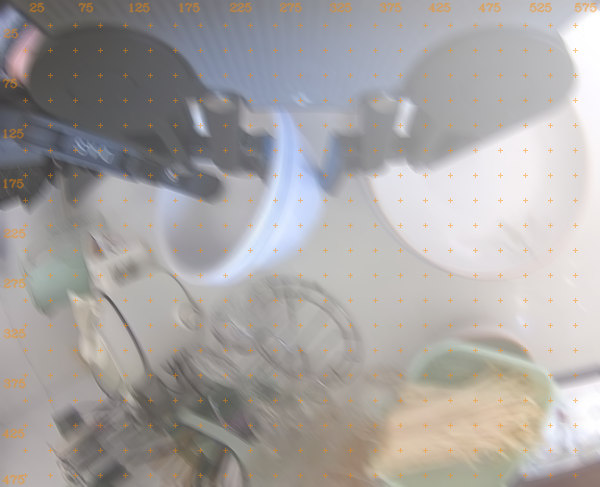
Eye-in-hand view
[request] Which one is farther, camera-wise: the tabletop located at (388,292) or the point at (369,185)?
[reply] the tabletop located at (388,292)
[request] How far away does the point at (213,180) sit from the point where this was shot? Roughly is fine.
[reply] 8 inches
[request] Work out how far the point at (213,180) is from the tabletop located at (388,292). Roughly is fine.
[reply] 8 inches
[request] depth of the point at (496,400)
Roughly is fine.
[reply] 6 inches
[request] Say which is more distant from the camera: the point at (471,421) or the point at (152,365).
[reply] the point at (152,365)
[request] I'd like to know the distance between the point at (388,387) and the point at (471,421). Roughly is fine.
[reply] 5 inches
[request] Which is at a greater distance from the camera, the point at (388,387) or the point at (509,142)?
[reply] the point at (388,387)
